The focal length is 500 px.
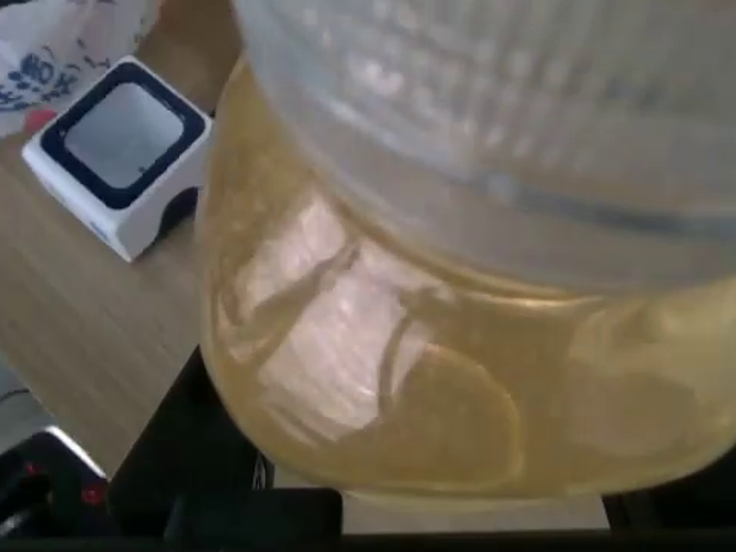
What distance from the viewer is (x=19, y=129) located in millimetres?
385

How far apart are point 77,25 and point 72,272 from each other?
0.18m

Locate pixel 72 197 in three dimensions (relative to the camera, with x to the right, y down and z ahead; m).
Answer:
(-0.200, -0.054, 0.340)

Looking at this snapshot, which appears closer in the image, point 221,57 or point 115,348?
point 115,348

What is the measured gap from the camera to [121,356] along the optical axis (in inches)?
14.11

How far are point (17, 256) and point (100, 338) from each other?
0.09m

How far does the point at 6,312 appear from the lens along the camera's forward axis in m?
0.36

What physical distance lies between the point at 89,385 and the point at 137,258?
0.321 feet

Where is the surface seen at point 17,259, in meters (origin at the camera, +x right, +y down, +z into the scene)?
(-0.259, -0.012, 0.371)

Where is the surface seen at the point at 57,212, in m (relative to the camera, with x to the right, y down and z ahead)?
(-0.240, -0.049, 0.388)

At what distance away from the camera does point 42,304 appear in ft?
1.19

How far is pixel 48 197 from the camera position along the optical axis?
0.39 m

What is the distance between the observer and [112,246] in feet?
1.21

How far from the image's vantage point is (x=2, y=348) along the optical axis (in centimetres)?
34.9

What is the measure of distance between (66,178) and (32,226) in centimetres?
7.2

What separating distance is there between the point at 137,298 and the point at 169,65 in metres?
0.22

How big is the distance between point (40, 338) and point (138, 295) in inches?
2.78

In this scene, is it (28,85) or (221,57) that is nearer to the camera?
(28,85)

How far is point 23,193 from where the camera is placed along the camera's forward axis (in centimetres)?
38.9

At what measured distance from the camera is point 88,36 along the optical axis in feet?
1.19
